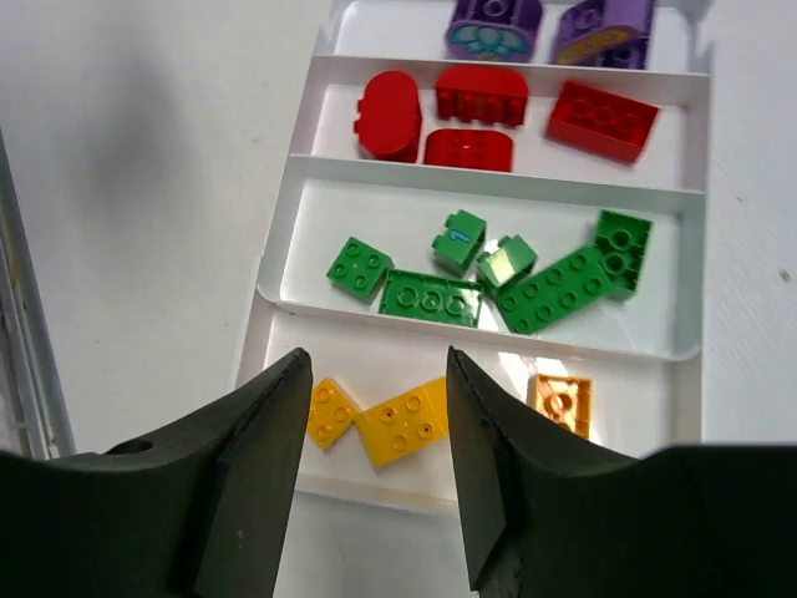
Input: How wide is the small green lego at (502,267) where the fingers would close on it in mm?
Output: 21
Input: I'd like to know the width of the green lego brick at (416,295). Report lengths in mm.
Output: 30
Input: Estimate the distance between the camera and the small green lego at (502,267). Report lengths in mm.
Output: 292
Input: Tell me the distance between the camera and the green lego brick at (416,295). Report lengths in mm.
Output: 315
Input: How far into the scene is the purple lego at (488,30), counting from the camera in mm?
Output: 322
